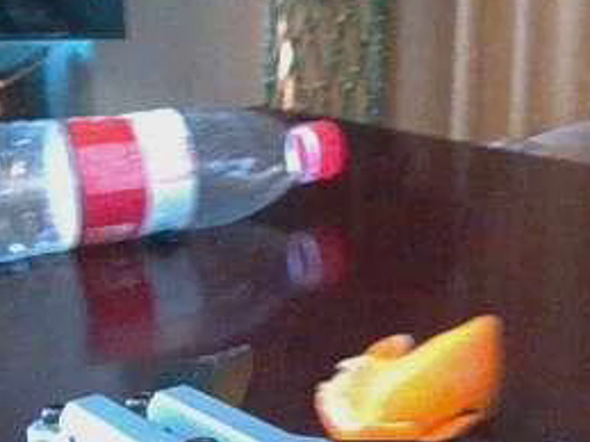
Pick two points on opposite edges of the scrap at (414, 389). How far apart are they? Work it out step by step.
Actual span ≈ 5.6 cm
Opposite edges: (318, 411), (502, 370)
Span in the image = sqrt((502 - 318)^2 + (411 - 370)^2) = 189 px
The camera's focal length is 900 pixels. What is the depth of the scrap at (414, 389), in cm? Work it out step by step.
Depth = focal length * actual span / span in the image = 900 * 5.6 / 189 = 26.7 cm
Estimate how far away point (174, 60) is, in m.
2.79
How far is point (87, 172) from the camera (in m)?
0.40
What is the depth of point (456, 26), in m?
2.69
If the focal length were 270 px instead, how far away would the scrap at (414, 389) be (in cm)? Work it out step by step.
Depth = focal length * actual span / span in the image = 270 * 5.6 / 189 = 8.0 cm
